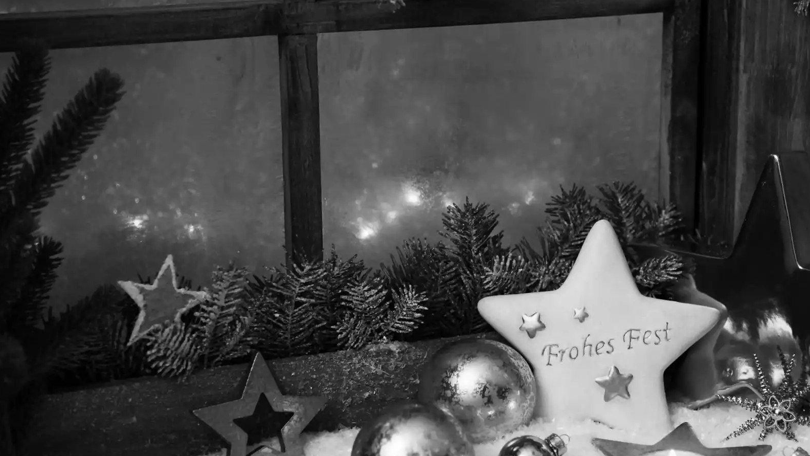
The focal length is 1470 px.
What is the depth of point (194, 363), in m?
1.03
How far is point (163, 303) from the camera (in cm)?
102.2
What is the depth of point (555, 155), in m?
1.21
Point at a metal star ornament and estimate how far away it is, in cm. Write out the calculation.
Location: (783, 294)
Endpoints: (748, 387), (809, 162)
Apparent size = √((809 - 748)² + (387 - 162)²) = 233 px
Real size ≈ 17.6 cm
Distance from the camera = focal length × real size / apparent size = 1470 × 17.6 / 233 = 111.0 cm
